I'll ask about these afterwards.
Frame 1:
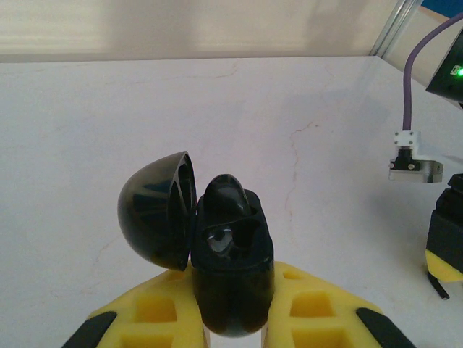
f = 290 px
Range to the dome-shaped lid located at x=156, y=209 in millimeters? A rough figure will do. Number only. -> 65
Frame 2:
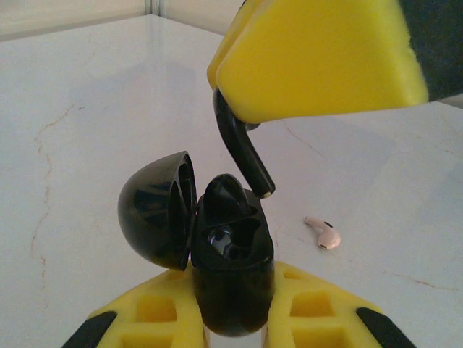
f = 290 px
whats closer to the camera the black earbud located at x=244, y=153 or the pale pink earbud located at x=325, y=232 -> black earbud
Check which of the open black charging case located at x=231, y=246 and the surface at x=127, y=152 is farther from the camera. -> surface at x=127, y=152
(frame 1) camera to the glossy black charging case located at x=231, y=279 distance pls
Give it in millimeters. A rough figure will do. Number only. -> 63
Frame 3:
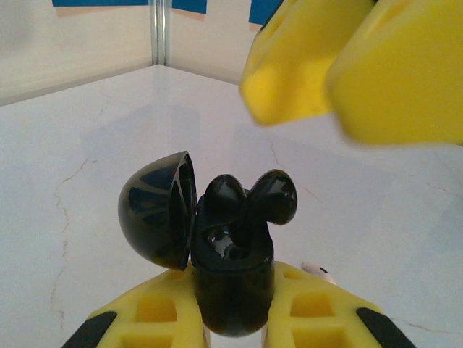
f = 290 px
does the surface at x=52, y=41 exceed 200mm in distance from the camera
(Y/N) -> Y.
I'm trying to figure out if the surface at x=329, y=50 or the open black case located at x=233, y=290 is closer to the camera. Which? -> open black case located at x=233, y=290
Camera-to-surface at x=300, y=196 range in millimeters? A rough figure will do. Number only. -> 333
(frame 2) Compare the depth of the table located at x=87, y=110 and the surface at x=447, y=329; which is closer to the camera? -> surface at x=447, y=329
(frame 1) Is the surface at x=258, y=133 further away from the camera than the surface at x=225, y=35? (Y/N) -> N.
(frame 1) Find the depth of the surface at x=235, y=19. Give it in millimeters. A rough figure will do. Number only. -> 533
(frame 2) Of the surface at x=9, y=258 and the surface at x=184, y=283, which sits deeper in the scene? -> surface at x=9, y=258
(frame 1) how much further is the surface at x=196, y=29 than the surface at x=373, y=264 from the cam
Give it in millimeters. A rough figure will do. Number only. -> 230
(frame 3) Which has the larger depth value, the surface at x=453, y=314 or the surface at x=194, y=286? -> surface at x=453, y=314
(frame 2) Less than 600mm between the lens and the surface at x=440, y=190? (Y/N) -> Y.
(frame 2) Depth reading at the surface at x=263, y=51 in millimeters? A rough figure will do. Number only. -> 56
